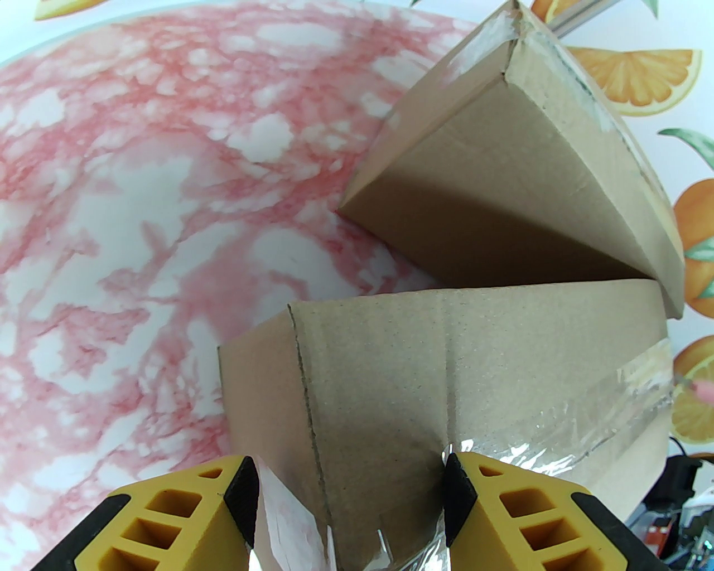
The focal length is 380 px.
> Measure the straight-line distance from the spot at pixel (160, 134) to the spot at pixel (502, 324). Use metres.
0.243
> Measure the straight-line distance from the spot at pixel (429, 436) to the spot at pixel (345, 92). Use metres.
0.296
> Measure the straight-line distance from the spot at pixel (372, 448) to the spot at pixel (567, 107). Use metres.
0.168
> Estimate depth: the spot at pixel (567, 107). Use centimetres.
13.9
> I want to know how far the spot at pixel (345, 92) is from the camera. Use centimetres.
29.8
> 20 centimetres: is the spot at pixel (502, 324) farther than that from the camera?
no
